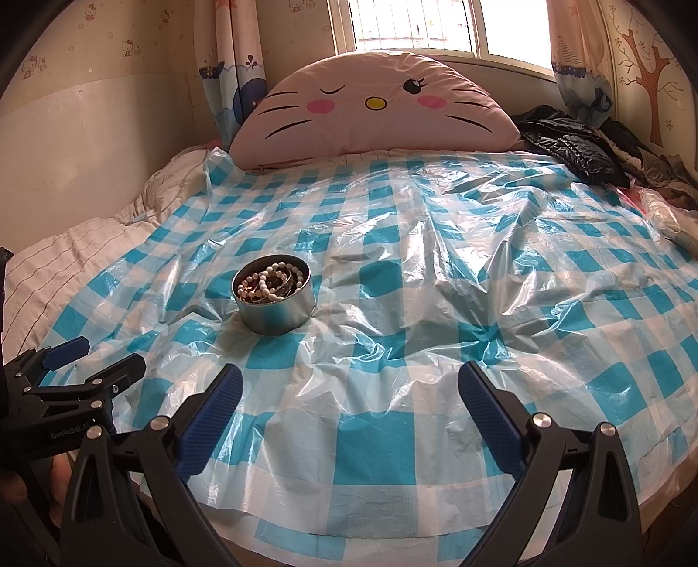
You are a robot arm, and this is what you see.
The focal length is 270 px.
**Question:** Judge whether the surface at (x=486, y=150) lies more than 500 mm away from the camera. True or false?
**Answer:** true

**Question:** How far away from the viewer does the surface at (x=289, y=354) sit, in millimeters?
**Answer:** That's 264 mm.

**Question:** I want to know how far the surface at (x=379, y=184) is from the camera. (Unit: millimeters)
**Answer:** 636 mm or so.

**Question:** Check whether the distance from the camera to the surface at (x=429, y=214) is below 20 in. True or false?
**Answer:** true

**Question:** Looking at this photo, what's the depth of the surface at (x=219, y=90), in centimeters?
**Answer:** Somewhere near 73.8 cm.

